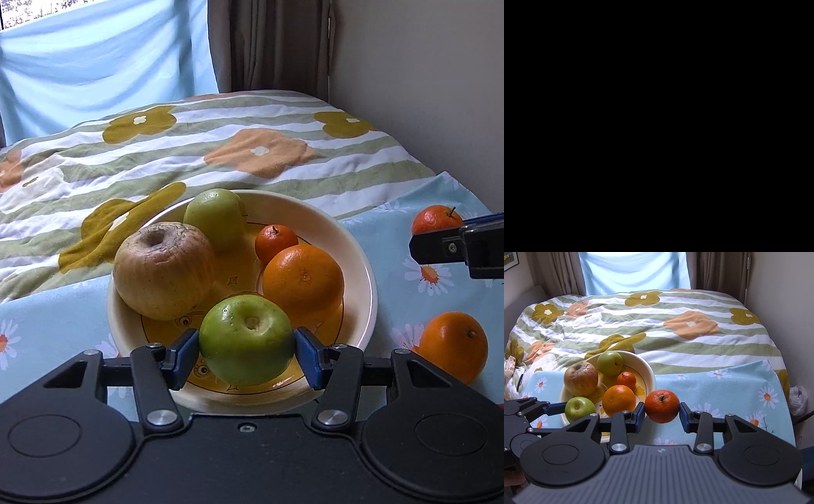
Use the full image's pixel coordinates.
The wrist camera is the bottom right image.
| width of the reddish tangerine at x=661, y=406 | 33 millimetres |
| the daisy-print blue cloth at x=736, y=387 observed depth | 272 millimetres |
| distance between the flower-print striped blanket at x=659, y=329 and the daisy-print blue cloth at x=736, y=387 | 533 millimetres |
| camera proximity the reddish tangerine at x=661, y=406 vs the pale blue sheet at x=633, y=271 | The reddish tangerine |
